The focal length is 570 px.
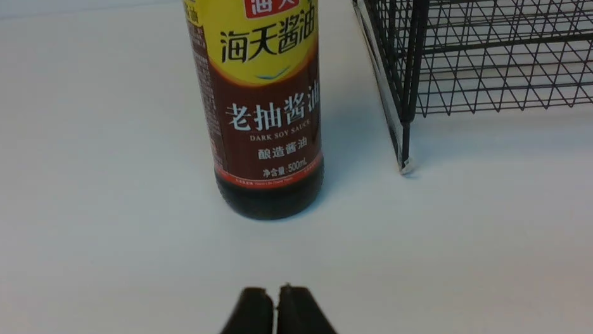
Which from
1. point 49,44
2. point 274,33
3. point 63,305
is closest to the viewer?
point 274,33

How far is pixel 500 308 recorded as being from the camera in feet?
0.924

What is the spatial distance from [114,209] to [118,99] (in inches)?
4.78

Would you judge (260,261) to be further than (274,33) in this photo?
Yes

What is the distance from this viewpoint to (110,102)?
43.0 cm

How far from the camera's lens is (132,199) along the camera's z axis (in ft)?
1.147

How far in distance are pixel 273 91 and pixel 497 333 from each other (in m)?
0.154

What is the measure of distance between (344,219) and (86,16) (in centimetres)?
35.4

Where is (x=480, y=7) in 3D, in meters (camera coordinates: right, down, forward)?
(0.149, -0.129, 0.481)

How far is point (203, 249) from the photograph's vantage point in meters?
0.317

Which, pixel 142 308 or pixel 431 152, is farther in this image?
pixel 431 152

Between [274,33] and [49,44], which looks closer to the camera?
[274,33]

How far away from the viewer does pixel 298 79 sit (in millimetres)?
275

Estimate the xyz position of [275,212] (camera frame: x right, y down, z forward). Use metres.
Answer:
(-0.012, 0.026, 0.323)

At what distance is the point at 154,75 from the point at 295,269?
0.749 ft

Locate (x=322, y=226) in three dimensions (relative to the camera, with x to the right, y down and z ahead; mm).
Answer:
(15, 34, 326)

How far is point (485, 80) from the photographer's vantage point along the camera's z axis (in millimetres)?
421

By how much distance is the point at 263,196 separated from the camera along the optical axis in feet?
1.032

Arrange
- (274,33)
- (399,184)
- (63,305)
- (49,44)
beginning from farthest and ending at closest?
(49,44), (399,184), (63,305), (274,33)

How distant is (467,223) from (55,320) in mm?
227

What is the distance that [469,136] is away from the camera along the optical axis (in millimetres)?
381

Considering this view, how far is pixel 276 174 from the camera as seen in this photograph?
30.6 cm

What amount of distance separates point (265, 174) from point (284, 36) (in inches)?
3.15
